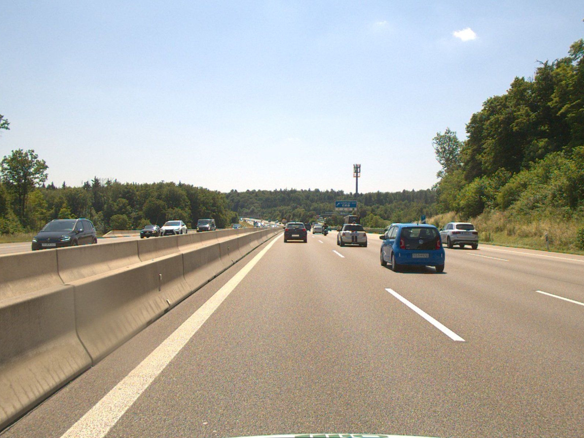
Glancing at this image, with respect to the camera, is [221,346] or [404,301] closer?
[221,346]

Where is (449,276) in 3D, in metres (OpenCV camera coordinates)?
(4.45, 1.55, 16.54)

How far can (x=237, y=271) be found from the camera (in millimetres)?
17549

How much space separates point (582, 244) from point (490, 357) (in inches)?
1364

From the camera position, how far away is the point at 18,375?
469 centimetres

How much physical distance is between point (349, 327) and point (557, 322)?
331cm

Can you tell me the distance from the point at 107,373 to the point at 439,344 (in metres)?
3.91

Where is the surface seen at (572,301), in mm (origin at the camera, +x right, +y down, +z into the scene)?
(5535, 1561, 11494)

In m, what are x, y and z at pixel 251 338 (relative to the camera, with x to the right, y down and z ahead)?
(-0.52, 1.48, 7.67)

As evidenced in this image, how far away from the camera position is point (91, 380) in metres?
5.67

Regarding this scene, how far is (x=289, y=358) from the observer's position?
658 cm

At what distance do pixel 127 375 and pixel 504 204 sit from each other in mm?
59501

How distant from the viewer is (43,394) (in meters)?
4.96

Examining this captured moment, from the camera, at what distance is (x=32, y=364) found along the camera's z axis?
500 cm

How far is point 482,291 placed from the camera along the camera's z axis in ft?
42.6

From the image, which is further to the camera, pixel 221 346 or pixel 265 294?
pixel 265 294

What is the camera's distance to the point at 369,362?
640 cm

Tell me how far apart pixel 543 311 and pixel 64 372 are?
7892 mm

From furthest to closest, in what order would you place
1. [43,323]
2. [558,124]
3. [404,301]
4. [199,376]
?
[558,124], [404,301], [199,376], [43,323]

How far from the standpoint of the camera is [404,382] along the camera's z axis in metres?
5.61

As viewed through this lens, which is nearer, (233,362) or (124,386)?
(124,386)

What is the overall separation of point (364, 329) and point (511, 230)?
4813 cm

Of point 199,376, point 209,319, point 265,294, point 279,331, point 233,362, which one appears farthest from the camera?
point 265,294
